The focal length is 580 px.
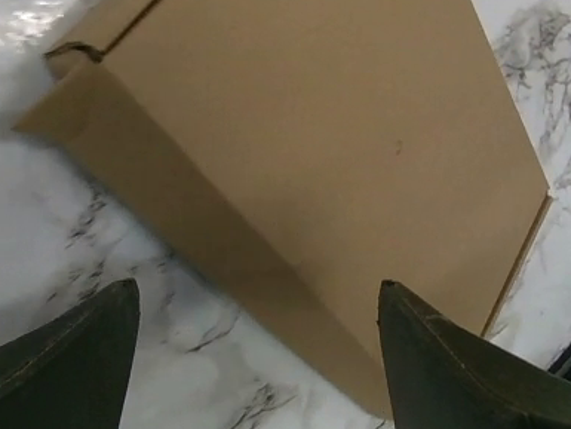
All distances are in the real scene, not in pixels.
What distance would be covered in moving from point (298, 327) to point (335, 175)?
57 millimetres

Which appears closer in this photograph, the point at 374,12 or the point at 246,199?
the point at 246,199

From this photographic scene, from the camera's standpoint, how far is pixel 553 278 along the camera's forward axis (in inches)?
14.40

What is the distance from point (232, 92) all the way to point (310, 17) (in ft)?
0.121

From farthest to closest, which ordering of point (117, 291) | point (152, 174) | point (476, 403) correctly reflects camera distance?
point (152, 174), point (117, 291), point (476, 403)

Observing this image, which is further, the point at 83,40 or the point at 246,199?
the point at 246,199

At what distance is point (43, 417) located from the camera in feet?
0.297

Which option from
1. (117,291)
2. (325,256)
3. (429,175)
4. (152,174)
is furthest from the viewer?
(429,175)

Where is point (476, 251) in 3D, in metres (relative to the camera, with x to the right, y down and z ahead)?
(0.081, 0.016, 0.245)

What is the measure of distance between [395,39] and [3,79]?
4.84 inches

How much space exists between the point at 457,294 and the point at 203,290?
0.353ft

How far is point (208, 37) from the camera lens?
15.2 cm

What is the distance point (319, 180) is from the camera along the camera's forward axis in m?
0.182

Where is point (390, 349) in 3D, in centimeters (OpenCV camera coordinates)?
(2.5, 3.2, 13.6)

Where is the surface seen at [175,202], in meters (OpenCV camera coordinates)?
(-0.031, -0.003, 0.166)

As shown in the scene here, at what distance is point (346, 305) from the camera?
0.198 meters

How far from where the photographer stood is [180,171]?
0.156 m

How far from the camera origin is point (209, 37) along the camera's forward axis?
15.2cm

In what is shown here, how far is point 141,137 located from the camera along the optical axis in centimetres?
14.9

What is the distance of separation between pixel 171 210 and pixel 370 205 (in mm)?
69

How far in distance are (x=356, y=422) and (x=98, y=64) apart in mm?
189

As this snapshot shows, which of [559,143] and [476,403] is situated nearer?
[476,403]

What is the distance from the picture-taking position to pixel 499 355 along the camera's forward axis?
0.095m
